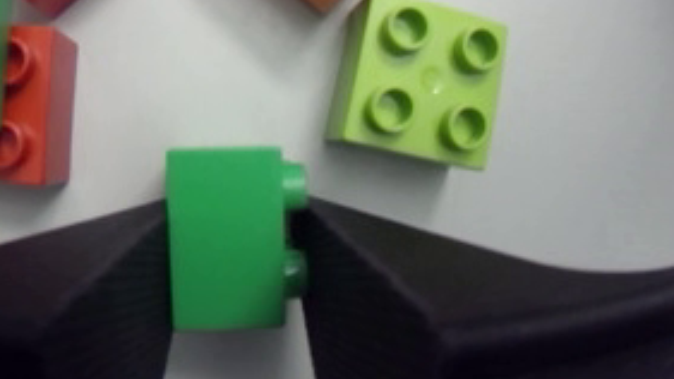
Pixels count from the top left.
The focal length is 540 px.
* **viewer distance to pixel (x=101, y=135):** 11.2 cm
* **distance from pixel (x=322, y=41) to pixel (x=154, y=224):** 6.1 cm
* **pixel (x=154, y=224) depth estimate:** 8.1 cm
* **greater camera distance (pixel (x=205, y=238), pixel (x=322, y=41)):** Pixel (x=322, y=41)
